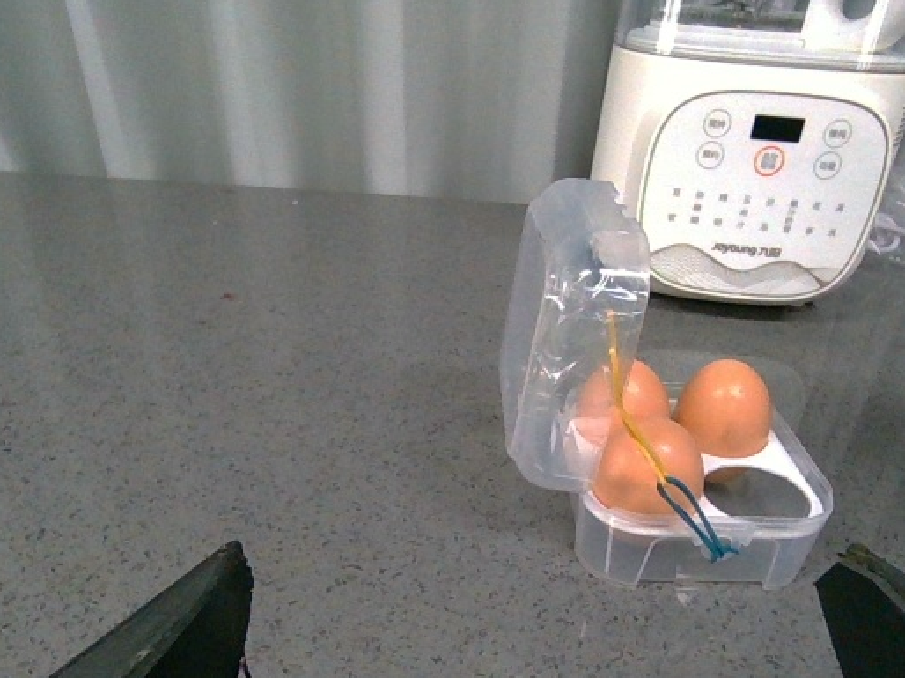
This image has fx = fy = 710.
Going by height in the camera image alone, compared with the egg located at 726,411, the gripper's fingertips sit lower.
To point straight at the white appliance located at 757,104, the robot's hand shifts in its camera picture up.
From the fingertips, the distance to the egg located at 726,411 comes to 22 cm.
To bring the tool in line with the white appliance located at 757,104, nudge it right.
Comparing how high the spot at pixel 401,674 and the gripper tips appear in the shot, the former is lower.
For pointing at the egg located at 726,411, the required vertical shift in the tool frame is down.
